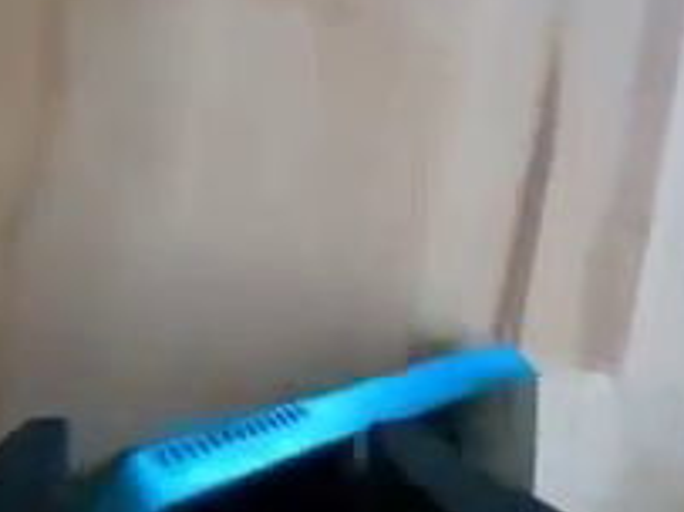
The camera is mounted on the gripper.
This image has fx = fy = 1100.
Please tell me the depth of the spot at pixel (385,429) as seen from the camera. I need it in m. Reply in plain English. -> It's roughly 0.103 metres from the lens.
Estimate the true distance between the spot at pixel (149,240) and the spot at pixel (449,277). I need it in m. Reply in plain English. -> roughly 0.050 metres
How far is the spot at pixel (301,436) from me, looking through this camera? I need it in m. Reply in plain English. -> The depth is 0.105 metres.
Find the depth of the spot at pixel (493,264). I need it in m. Reply in plain English. -> 0.179 metres from the camera.
